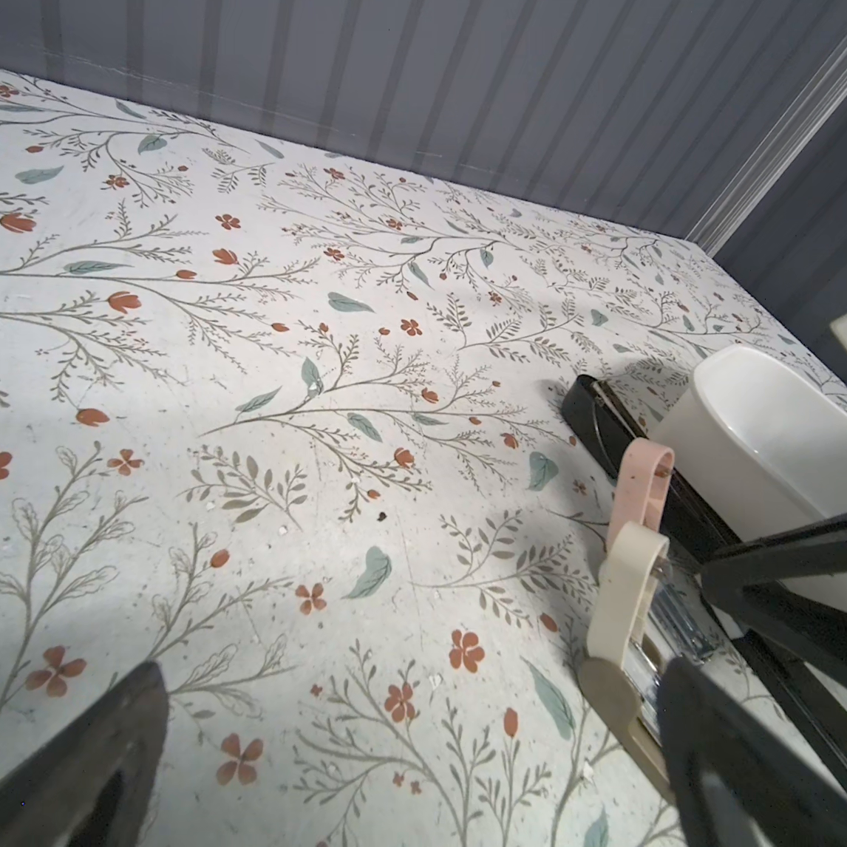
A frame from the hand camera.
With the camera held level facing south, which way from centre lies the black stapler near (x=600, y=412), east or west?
West
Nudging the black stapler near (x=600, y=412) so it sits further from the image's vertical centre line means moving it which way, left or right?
Right
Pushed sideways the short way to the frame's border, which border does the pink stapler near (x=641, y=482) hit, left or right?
Right
